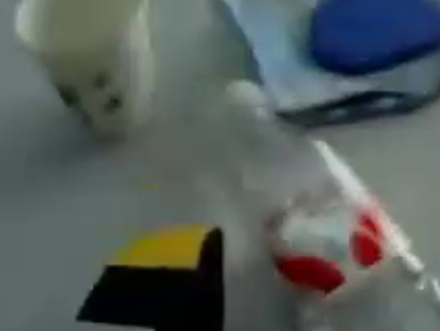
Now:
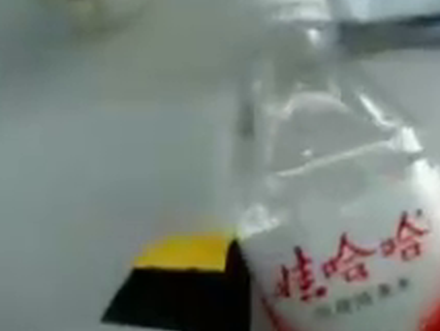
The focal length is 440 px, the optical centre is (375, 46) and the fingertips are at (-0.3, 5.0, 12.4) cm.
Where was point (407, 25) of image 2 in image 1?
[315, 112]
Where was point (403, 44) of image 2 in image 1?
[315, 124]
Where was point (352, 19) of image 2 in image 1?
[280, 110]
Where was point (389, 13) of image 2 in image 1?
[302, 105]
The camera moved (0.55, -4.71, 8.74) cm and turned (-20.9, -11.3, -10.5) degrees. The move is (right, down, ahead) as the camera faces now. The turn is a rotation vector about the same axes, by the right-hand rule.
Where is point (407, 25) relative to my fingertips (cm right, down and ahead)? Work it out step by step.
Same point in image 1: (315, 112)
Lens distortion: small
With the camera's turn undone = (315, 112) rotated by (20.9, 11.3, 10.5) degrees = (406, -54)
Shift in y = -54 - 25 = -79 px
Pixels from centre = -54 - 46 = -100 px
Depth = (focal length · move down - pixels from centre · move ahead) / shift = (440 · (-4.71) - (-100) · 8.74) / (-79) = (-2072.4 - (-874)) / (-79) = -1198.4 / (-79) = 15.2 cm
Right of the camera = (x - centre x) · depth / focal length = (407 - 375) · 15.2 / 440 = 1.1 cm
Down from the camera = (y - centre y) · depth / focal length = (25 - 46) · 15.2 / 440 = -0.7 cm
Offset = (right, down, depth) - fingertips = (1.1, -0.7, 15.2) - (-0.3, 5.0, 12.4) = (1.4, -5.7, 2.8) cm
Between the fingers? no
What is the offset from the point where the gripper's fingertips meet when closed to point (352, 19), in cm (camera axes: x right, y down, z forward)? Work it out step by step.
Same point in image 1: (280, 110)
Lens distortion: small
With the camera's turn undone = (280, 110) rotated by (20.9, 11.3, 10.5) degrees = (373, -62)
Shift in y = -62 - 19 = -81 px
Pixels from centre = -62 - 46 = -108 px
Depth = (focal length · move down - pixels from centre · move ahead) / shift = (440 · (-4.71) - (-108) · 8.74) / (-81) = (-2072.4 - (-943.92)) / (-81) = -1128.48 / (-81) = 13.9 cm
Right of the camera = (x - centre x) · depth / focal length = (352 - 375) · 13.9 / 440 = -0.7 cm
Down from the camera = (y - centre y) · depth / focal length = (19 - 46) · 13.9 / 440 = -0.9 cm
Offset = (right, down, depth) - fingertips = (-0.7, -0.9, 13.9) - (-0.3, 5.0, 12.4) = (-0.4, -5.9, 1.5) cm
Between the fingers? no
